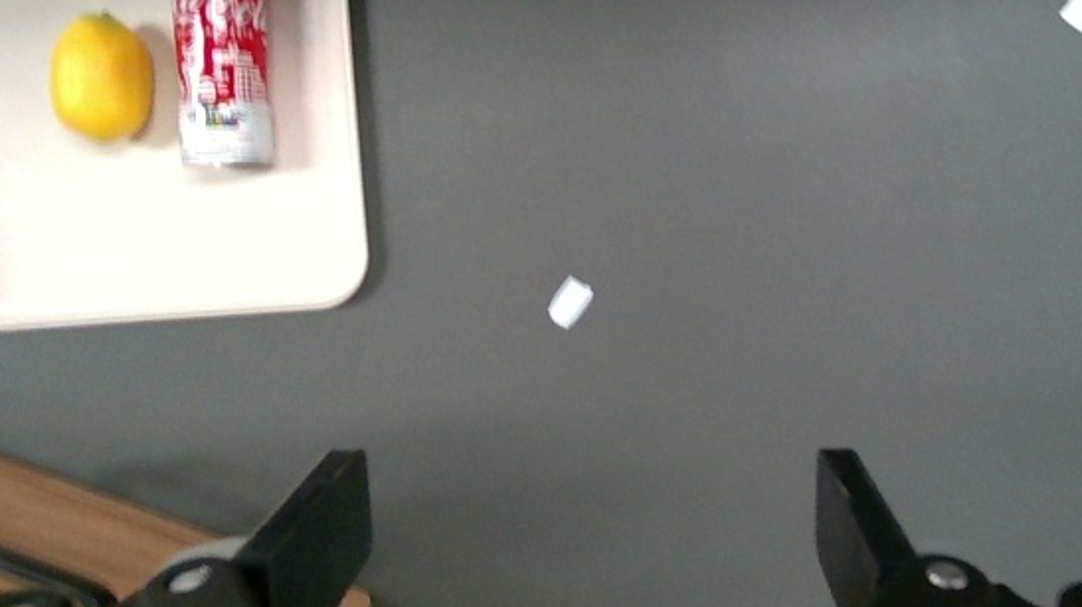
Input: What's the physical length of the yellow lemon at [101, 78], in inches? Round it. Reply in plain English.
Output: A ruler laid along the yellow lemon at [101, 78] would read about 3 in.
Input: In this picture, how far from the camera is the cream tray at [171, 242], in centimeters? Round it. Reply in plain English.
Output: The cream tray at [171, 242] sits 51 cm from the camera.
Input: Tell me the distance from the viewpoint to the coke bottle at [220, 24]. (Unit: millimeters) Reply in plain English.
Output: The estimated depth of the coke bottle at [220, 24] from the camera is 465 mm.
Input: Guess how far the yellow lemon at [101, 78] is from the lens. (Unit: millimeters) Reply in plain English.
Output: Seen from the camera, the yellow lemon at [101, 78] lies at a depth of 472 mm.
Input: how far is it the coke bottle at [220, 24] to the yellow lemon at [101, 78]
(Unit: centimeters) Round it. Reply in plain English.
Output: The yellow lemon at [101, 78] lies at a distance from the coke bottle at [220, 24] of about 8 cm.
